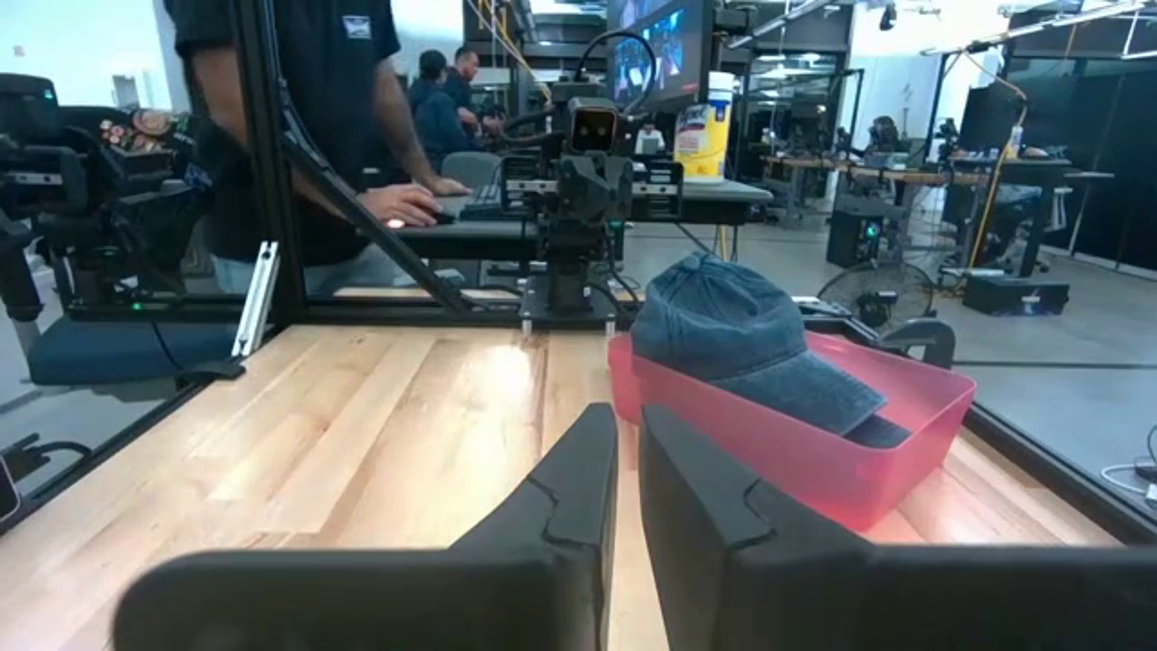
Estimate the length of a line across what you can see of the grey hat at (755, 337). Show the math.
True span ≈ 17.6 cm
Edges: (648, 294), (848, 374)
Span in the image = √((848 - 648)² + (374 - 294)²) = 215 px
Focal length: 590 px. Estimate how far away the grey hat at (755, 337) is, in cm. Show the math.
Distance from the camera = focal length × true span / span in the image = 590 × 17.6 / 215 = 48.3 cm
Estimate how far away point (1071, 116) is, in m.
4.551
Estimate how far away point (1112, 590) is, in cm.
3.5
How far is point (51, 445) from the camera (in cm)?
42.3
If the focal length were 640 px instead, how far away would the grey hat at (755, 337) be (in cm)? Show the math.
Distance from the camera = focal length × true span / span in the image = 640 × 17.6 / 215 = 52.4 cm
